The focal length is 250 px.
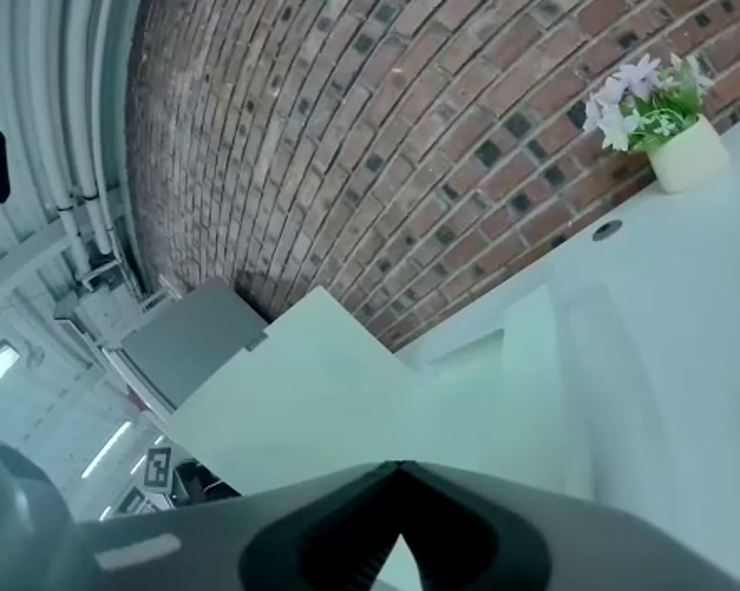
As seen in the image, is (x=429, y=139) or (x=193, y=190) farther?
(x=193, y=190)

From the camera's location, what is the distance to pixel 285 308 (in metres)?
1.064

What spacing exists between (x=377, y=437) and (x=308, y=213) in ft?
2.081

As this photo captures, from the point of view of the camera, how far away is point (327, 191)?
67.1 centimetres

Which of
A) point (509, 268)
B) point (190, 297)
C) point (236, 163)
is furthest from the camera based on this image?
point (190, 297)

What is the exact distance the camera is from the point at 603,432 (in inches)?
5.24

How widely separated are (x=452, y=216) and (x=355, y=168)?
260 mm

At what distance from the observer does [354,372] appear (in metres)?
0.365

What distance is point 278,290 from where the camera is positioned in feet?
3.330

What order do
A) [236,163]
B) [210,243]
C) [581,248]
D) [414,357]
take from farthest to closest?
1. [210,243]
2. [236,163]
3. [414,357]
4. [581,248]

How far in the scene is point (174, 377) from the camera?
2.474ft

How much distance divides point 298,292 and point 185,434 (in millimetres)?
718

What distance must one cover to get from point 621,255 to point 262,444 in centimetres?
55.7

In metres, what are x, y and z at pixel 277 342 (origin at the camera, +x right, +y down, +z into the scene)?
(-0.143, 0.068, 0.374)

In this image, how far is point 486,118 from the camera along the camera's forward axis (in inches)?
16.22

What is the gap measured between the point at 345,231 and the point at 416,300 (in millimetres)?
276

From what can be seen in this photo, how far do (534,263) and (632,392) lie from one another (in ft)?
1.290

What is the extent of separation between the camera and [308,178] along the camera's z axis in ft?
2.217

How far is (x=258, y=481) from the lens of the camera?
10.33 inches

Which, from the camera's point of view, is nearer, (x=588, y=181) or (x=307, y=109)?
(x=588, y=181)

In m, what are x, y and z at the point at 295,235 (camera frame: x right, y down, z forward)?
(-0.239, -0.196, 0.811)

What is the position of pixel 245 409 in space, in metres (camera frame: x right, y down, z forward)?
(-0.173, 0.148, 0.307)

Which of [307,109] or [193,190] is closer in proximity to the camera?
[307,109]
